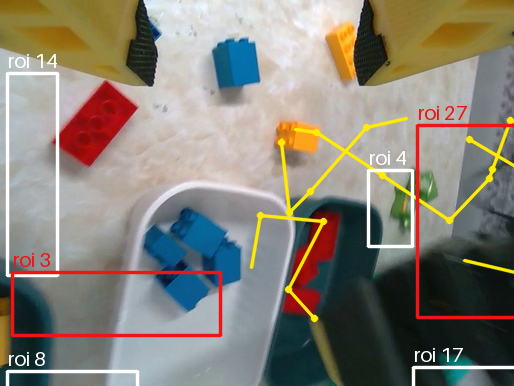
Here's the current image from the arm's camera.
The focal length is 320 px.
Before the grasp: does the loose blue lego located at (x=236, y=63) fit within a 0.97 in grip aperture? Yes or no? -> no
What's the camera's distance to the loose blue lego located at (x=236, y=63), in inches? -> approx. 11.7 in
